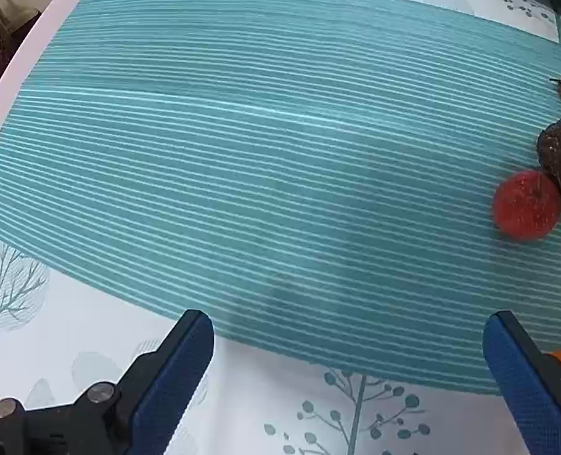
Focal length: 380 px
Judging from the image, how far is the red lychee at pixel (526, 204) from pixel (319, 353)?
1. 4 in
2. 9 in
1
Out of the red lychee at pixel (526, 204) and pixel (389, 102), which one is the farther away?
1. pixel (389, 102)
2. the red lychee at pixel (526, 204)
1
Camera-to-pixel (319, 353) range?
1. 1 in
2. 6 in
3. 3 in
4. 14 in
2
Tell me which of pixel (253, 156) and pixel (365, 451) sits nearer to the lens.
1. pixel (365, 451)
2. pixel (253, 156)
1
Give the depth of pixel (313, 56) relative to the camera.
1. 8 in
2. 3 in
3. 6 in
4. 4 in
1
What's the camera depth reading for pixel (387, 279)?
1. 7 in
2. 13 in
1
